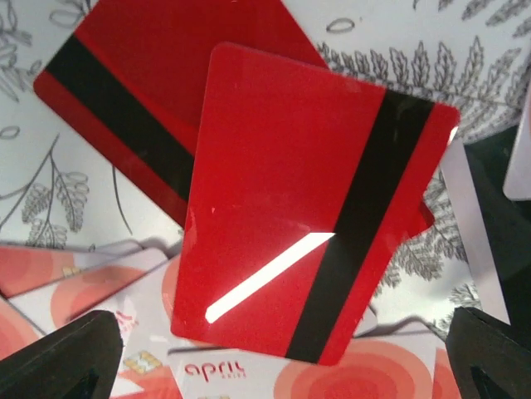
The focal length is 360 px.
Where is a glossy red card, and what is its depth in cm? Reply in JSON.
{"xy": [321, 149], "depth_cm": 8.0}
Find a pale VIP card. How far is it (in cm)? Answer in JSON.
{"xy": [57, 302], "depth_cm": 11.0}
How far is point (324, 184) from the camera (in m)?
0.084
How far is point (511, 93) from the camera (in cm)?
7.3
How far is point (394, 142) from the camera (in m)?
0.078
